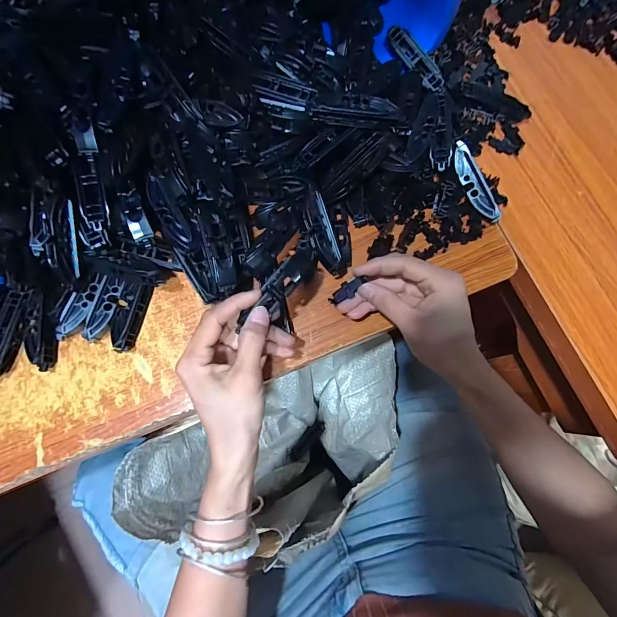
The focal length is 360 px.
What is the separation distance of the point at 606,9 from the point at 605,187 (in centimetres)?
21.8

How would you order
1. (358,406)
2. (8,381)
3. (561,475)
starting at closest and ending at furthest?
(561,475), (8,381), (358,406)

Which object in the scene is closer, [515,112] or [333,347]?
[333,347]

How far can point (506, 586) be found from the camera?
1.143 ft

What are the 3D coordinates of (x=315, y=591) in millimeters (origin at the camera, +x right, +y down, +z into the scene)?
(7, 282, 355)

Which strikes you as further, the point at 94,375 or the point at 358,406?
the point at 358,406

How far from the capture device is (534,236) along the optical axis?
346 millimetres

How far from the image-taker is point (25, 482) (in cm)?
29.0

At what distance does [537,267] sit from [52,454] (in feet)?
1.506

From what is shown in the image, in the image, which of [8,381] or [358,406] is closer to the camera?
[8,381]

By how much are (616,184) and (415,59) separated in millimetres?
241

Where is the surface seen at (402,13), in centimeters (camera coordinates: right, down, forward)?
(9.7, -30.4, 36.6)

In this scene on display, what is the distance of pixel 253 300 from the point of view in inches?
10.46

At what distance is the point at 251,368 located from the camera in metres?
0.246

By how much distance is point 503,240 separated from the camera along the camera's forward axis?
0.341 metres

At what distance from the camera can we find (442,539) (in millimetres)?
361

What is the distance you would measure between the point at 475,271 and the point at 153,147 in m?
0.303

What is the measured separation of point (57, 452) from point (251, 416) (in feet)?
0.594

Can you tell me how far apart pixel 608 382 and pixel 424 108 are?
0.969 ft

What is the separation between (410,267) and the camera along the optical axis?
0.895ft

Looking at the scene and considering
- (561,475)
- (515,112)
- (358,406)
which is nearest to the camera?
(561,475)

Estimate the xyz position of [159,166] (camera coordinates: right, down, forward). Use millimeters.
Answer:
(-121, -116, 290)

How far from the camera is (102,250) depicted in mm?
298
